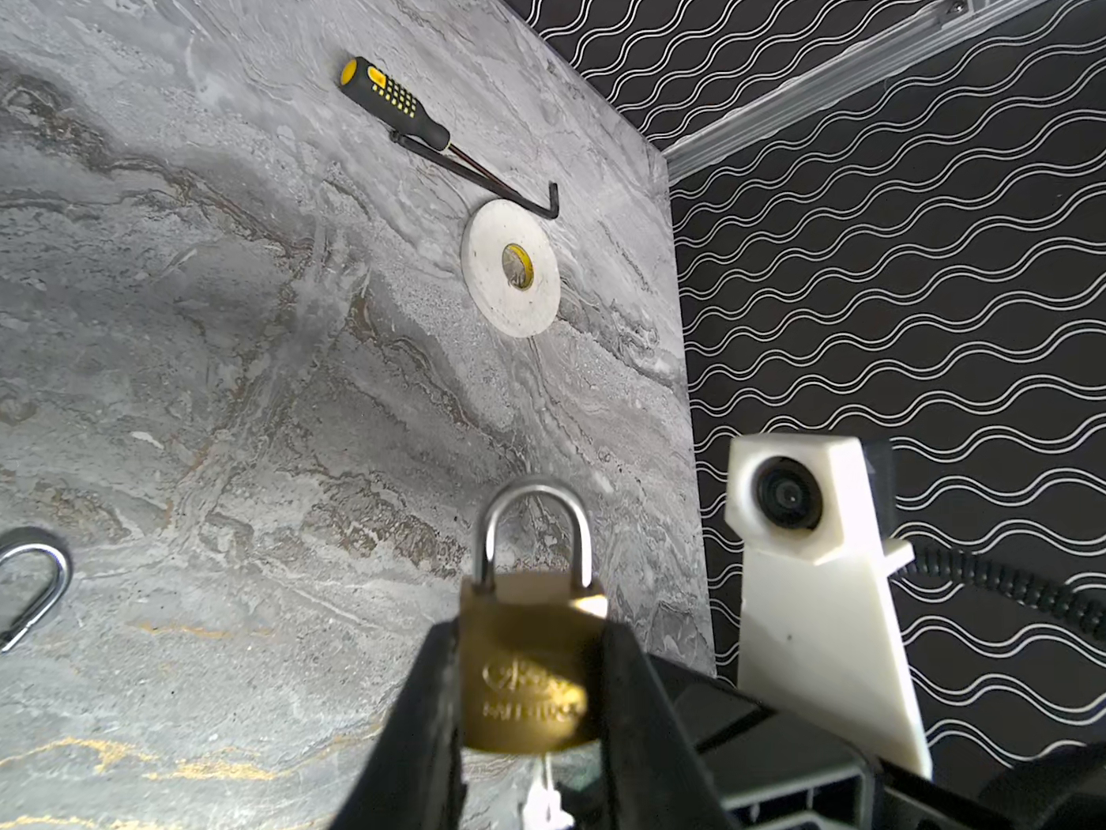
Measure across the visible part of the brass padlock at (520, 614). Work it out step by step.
Physical span: about 2.4 cm
Endpoints: (459, 610), (604, 620)
Span in pixels = sqrt((604 - 459)^2 + (620 - 610)^2) = 145 px
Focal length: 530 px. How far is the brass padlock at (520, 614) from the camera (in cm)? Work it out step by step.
Distance from the camera = focal length * physical span / span in pixels = 530 * 2.4 / 145 = 8.8 cm
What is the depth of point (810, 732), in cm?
13.2
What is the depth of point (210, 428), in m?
0.284
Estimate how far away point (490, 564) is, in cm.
8.8
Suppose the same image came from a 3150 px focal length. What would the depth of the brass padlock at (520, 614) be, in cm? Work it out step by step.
Distance from the camera = focal length * physical span / span in pixels = 3150 * 2.4 / 145 = 52.1 cm
